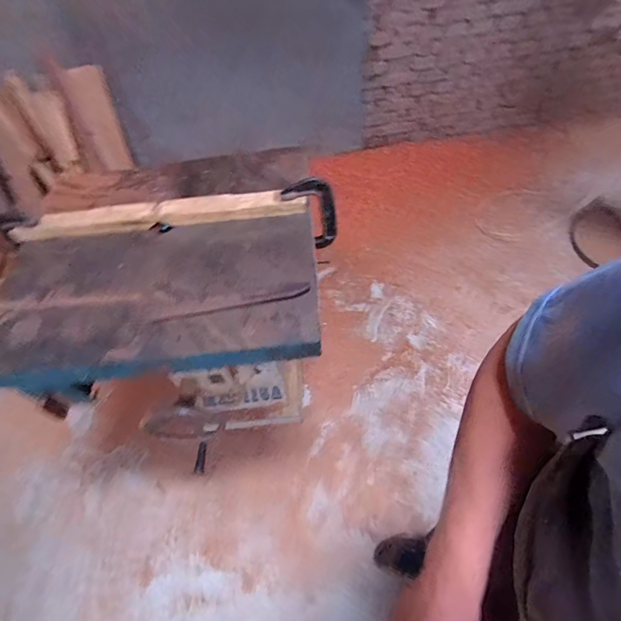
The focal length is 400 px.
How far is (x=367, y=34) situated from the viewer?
169.1 cm

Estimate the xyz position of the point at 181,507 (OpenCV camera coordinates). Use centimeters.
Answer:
(-40.4, 61.7, 124.7)

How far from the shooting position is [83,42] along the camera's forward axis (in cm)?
158.9

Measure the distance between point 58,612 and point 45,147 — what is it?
177.3 cm

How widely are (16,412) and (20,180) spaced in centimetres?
107.9

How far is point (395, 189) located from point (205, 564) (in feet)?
5.850

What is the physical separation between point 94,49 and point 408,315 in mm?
1675

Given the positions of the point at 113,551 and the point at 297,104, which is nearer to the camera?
the point at 113,551

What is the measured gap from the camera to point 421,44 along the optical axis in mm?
1755

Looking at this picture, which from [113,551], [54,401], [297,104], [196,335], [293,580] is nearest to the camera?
[196,335]

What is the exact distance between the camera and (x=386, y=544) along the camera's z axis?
44.89 inches

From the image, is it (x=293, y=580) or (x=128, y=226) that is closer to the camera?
(x=128, y=226)

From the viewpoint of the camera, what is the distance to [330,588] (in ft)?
3.688

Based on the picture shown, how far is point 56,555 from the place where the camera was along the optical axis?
1263mm

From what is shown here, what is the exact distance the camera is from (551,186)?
1.888m

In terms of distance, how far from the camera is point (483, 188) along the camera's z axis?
2.010 metres

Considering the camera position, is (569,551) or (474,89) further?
(474,89)

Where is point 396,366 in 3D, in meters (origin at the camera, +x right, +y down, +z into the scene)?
(0.318, 0.208, 1.474)

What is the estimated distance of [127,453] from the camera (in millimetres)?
1416

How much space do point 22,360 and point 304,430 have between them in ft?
2.922

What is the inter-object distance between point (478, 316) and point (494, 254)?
13.48 inches

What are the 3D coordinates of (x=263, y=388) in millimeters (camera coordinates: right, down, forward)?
(-159, 263, 1339)

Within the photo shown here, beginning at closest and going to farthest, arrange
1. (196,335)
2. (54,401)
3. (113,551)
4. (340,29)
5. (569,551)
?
(569,551) < (196,335) < (54,401) < (113,551) < (340,29)
